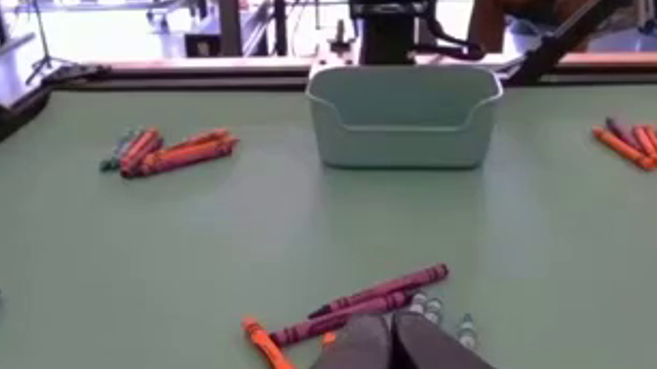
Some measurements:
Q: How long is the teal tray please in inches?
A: Best guess, 5.6 in.
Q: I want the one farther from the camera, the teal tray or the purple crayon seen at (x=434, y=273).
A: It would be the teal tray.
